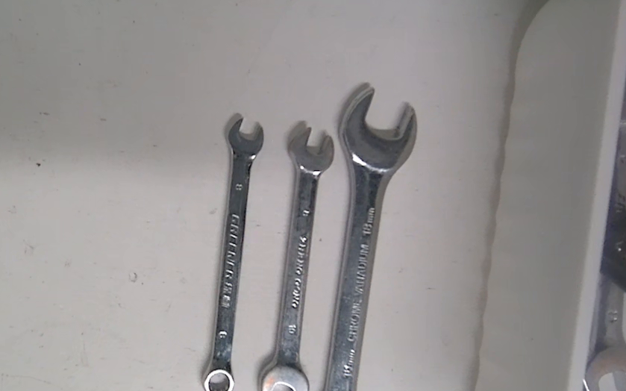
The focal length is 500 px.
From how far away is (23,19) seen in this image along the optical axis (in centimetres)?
19.6

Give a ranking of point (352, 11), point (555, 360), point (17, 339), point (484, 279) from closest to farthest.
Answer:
point (17, 339)
point (555, 360)
point (352, 11)
point (484, 279)

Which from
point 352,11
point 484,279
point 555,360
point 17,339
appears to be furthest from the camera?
point 484,279

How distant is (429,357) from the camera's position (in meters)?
0.263

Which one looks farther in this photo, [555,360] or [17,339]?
[555,360]

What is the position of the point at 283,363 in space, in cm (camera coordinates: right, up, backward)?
(-1.5, -7.3, -23.4)

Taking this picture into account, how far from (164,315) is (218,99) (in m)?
0.095

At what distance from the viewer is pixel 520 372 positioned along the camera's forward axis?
237 millimetres

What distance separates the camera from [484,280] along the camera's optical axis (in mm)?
271

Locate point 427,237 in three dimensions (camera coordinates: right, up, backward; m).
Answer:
(0.050, -0.020, -0.262)

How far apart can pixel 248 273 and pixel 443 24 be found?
141 millimetres

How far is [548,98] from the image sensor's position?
24.4 cm

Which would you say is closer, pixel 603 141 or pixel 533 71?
pixel 603 141

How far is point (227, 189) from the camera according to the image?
0.748ft

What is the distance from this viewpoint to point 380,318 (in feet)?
0.834

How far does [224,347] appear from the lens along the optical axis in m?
0.226

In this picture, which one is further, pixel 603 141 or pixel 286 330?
pixel 286 330

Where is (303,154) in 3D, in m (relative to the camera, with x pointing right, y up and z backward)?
(-0.007, 0.017, -0.238)

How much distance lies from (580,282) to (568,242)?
0.052ft

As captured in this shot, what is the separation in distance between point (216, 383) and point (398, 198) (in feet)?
0.387

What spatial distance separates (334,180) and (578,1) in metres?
0.110

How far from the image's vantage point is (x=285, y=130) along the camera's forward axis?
237 mm

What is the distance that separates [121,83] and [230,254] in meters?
0.087
